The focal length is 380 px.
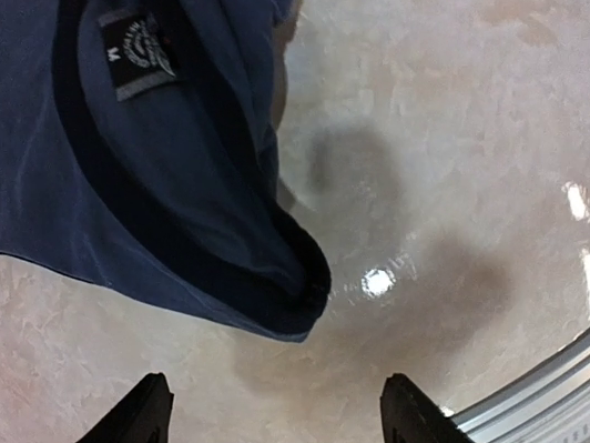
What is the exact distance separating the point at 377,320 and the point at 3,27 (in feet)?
0.847

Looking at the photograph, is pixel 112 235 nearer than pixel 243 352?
Yes

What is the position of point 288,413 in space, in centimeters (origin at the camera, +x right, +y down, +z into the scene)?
(-0.3, 12.6, 22.7)

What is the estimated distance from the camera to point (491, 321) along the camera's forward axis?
0.206m

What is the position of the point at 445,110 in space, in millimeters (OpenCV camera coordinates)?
(76, -54, 174)

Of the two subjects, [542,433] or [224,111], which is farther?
[542,433]

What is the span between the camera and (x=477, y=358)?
214 millimetres

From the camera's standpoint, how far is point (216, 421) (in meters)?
0.231

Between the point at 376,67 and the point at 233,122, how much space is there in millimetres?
79

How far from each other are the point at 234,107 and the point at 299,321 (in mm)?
85

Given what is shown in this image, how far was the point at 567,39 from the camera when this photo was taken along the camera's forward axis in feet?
0.522

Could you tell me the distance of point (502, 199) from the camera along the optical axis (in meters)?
0.185

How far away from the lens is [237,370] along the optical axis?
8.55 inches

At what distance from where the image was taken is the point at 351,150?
7.09 inches

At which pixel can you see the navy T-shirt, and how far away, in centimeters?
(56, 107), 13.6 centimeters

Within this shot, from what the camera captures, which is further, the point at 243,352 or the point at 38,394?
the point at 38,394

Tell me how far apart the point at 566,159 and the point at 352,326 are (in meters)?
0.158

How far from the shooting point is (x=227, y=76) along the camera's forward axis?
0.438ft
